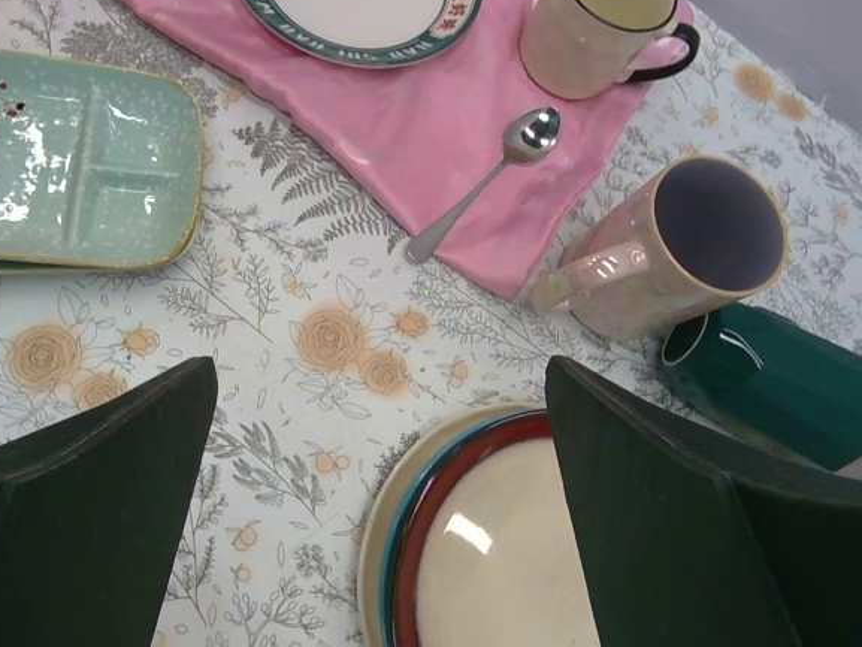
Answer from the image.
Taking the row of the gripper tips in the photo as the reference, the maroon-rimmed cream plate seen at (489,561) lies below it.
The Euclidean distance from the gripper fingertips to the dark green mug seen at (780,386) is 0.316 m.
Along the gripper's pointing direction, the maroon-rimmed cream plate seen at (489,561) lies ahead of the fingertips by 0.013 m.
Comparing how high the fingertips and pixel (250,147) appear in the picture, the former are lower.
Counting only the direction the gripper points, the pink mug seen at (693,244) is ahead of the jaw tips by 0.156 m.
